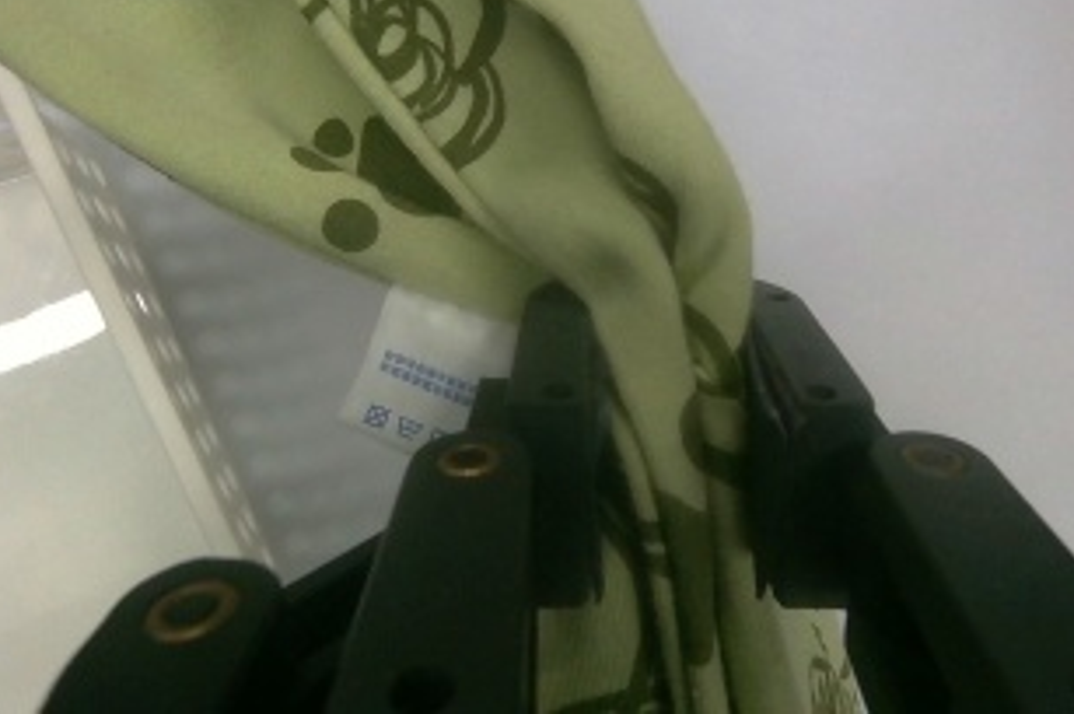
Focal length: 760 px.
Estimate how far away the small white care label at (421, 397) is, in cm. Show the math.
Actual size ~ 2.4 cm
Edges: (400, 453), (456, 309)
Size in pixels = sqrt((456 - 400)**2 + (453 - 309)**2) = 155 px
Depth = focal length * actual size / size in pixels = 760 * 2.4 / 155 = 11.8 cm
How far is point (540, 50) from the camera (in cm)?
9.4
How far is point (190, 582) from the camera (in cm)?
6.0
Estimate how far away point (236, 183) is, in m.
0.103
